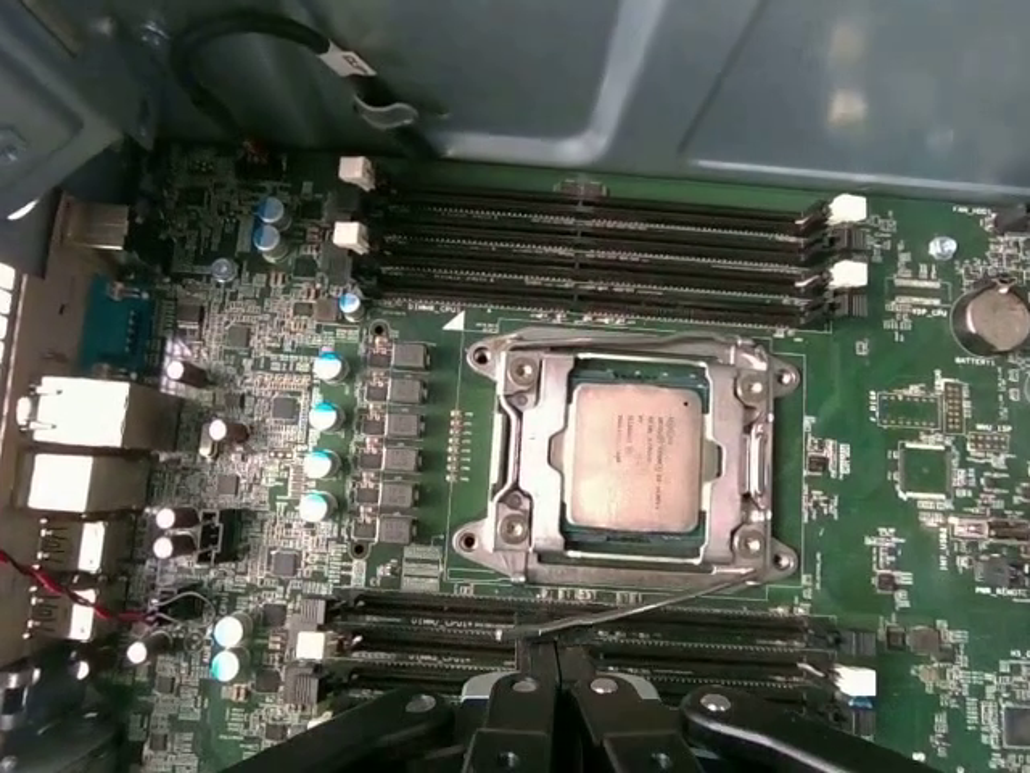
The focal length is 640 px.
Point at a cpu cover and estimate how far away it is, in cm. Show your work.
Position in the image: (519, 461)
Opposite edges: (623, 585), (634, 334)
Size in the image = sqrt((634 - 623)^2 + (585 - 334)^2) = 251 px
True size ≈ 7.5 cm
Depth = focal length * true size / size in the image = 640 * 7.5 / 251 = 19.1 cm
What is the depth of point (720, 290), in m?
0.199
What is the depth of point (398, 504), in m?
0.183
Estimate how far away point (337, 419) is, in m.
0.186
